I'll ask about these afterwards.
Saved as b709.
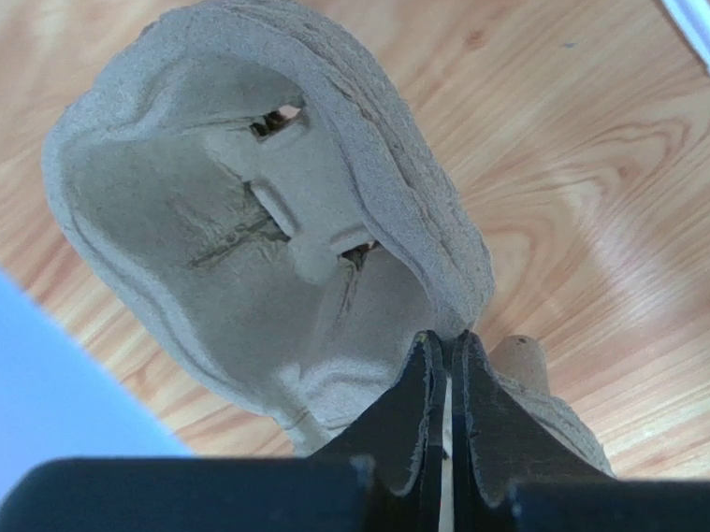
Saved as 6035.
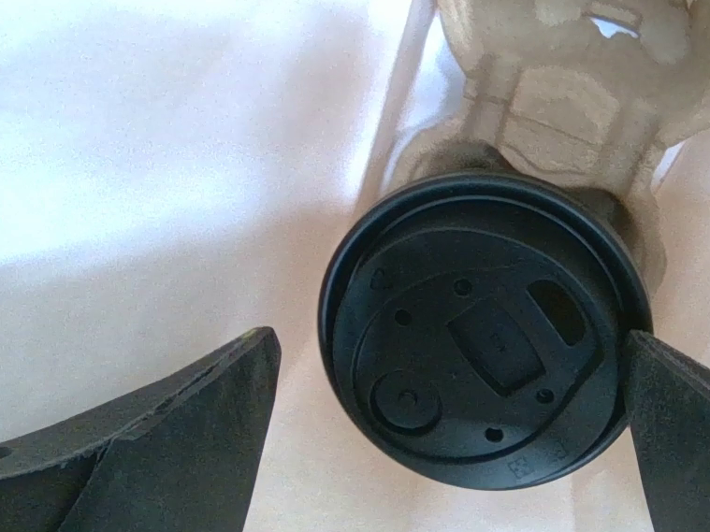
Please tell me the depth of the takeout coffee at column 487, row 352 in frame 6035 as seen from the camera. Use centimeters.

14.9 cm

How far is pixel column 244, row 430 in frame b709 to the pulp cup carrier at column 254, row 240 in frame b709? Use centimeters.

19.4 cm

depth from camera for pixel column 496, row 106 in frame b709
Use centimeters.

22.5 cm

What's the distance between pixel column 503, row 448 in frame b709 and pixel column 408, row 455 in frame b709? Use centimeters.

1.3 cm

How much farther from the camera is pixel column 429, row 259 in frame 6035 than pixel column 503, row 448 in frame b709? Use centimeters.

6.8 cm

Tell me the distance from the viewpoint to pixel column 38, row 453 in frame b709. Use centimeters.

35.0 cm

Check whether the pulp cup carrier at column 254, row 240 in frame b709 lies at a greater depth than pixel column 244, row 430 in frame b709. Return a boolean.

false

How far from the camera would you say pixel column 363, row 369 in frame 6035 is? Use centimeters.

15.9 cm

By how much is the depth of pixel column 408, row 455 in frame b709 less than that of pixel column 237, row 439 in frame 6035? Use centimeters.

5.1 cm

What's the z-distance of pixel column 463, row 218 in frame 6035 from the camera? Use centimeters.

14.4 cm

